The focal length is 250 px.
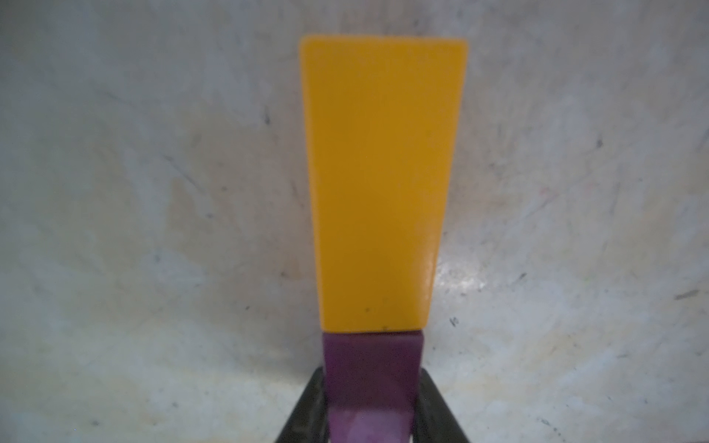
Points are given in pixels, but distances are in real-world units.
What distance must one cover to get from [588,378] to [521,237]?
0.250 ft

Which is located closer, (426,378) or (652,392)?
(426,378)

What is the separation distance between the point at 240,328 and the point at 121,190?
1.85 inches

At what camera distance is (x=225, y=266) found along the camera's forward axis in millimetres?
69

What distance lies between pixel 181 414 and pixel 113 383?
0.084 feet

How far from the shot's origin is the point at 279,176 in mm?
60

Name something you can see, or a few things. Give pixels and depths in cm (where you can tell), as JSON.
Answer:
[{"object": "orange block", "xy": [383, 184]}, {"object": "purple block", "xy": [370, 364], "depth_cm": 7.1}]

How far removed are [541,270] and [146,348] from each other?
12.8 centimetres

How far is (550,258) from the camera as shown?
0.074 m

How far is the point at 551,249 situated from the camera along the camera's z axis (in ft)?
0.237

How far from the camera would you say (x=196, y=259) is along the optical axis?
0.223ft

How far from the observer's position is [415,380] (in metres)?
0.073

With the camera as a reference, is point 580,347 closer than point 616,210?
No

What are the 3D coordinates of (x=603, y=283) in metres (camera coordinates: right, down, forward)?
(0.077, 0.015, 0.079)

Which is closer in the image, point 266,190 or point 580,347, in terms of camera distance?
point 266,190

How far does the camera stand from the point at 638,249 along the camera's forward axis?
2.92 inches

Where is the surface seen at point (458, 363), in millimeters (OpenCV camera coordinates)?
(36, 45, 91)

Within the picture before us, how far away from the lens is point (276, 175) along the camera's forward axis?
6.0 centimetres
